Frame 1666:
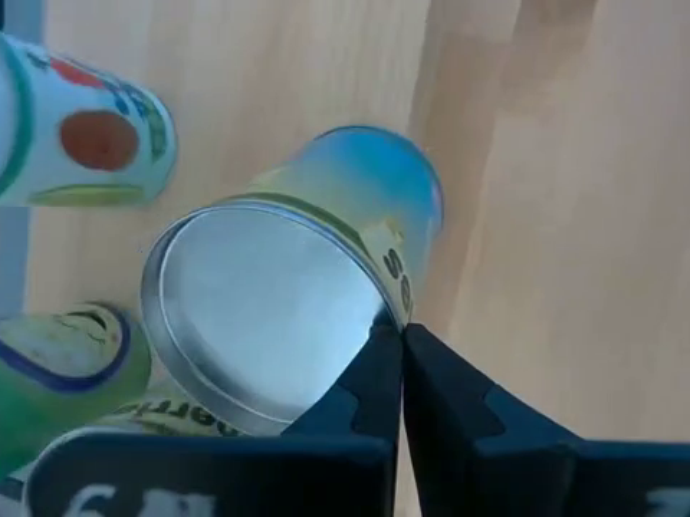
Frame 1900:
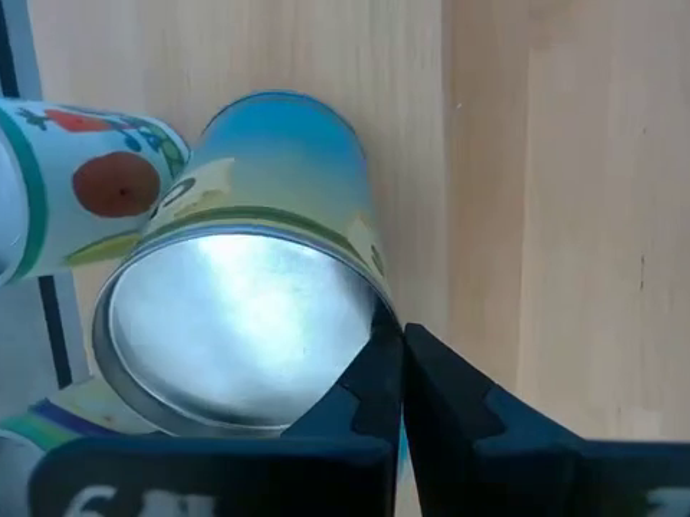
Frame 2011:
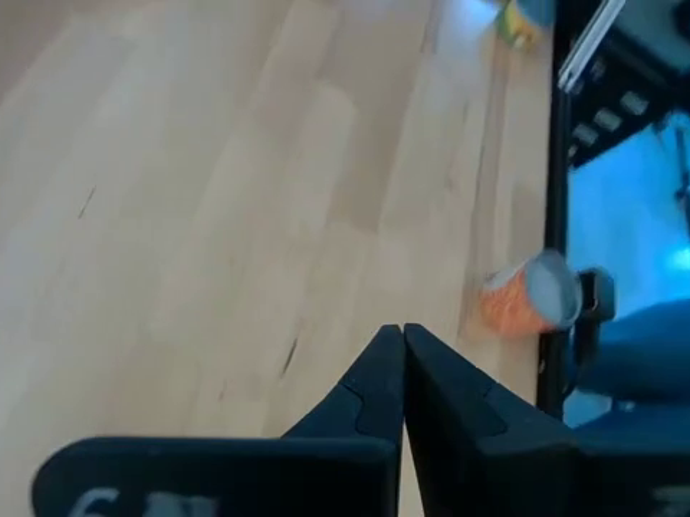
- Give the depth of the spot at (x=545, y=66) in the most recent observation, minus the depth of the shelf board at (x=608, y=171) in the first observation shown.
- 29.3 centimeters.
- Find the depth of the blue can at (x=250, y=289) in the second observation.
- Roughly 10.9 centimeters.
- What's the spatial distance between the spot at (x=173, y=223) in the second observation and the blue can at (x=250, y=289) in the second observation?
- Roughly 2.3 centimeters.
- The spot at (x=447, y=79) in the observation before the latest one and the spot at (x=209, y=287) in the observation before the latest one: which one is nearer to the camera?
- The spot at (x=209, y=287) in the observation before the latest one.
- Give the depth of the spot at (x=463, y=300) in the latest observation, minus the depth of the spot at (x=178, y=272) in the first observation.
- 30.3 centimeters.
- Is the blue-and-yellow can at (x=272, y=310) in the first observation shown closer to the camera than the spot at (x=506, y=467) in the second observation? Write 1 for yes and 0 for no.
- 0
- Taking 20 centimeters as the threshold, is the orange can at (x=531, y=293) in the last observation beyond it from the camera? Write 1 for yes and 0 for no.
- 1
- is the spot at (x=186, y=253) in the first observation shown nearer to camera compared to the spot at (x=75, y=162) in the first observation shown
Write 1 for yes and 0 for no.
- 1
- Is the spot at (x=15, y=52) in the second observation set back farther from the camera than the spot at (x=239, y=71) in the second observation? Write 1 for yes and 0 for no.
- 1
